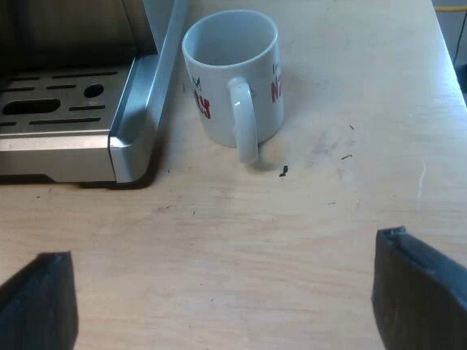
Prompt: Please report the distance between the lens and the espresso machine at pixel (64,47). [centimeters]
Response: 49.9 cm

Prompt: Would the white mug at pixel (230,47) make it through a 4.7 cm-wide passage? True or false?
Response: false

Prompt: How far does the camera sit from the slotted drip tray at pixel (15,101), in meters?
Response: 0.467 m

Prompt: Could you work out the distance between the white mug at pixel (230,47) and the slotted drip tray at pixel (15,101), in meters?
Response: 0.208 m

